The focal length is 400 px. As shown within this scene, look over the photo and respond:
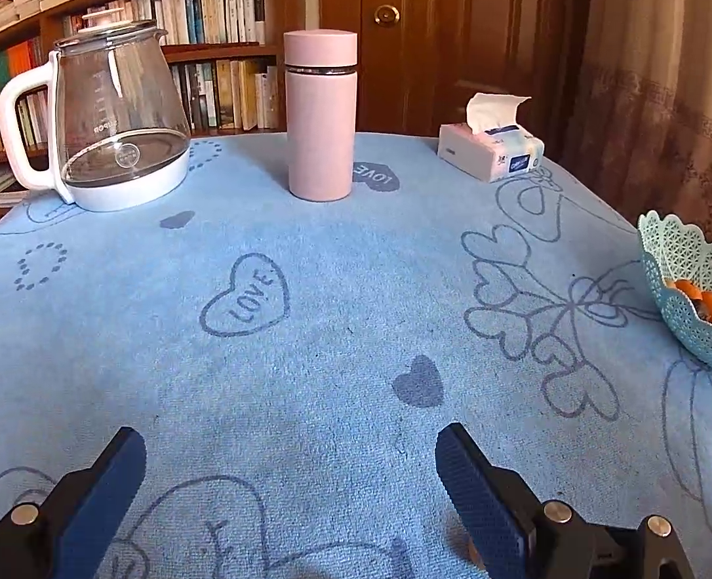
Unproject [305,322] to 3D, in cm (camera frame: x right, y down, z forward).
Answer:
(-3.2, 2.1, 24.9)

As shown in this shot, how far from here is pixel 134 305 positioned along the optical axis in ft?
0.788

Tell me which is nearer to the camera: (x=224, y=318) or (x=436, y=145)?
(x=224, y=318)

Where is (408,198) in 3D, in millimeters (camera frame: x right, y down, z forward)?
(54, -91, 397)

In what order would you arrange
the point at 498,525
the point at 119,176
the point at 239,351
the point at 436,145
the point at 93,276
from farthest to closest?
the point at 436,145 → the point at 119,176 → the point at 93,276 → the point at 239,351 → the point at 498,525

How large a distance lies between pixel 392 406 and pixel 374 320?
6.5 centimetres

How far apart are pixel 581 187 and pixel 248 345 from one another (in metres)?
0.511

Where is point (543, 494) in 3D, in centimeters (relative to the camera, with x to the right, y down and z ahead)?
(10.0, 10.0, 17.1)

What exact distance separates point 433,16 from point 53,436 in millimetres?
1285

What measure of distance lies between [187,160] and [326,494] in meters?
0.365

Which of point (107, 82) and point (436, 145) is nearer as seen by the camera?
point (107, 82)

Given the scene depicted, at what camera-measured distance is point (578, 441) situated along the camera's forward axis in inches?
7.75

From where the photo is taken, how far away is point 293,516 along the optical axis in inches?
6.08

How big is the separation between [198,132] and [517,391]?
46.70 inches

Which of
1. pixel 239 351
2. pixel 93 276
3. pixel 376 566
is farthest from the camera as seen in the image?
pixel 93 276

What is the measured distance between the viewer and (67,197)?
33.8 cm

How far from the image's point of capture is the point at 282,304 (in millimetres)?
259

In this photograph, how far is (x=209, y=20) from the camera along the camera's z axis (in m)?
0.894

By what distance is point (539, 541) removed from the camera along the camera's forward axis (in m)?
0.064

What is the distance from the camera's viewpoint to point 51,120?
0.287m

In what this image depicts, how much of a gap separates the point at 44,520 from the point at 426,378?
0.660 feet

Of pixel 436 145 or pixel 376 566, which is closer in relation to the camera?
pixel 376 566

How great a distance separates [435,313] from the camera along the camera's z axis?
270 mm
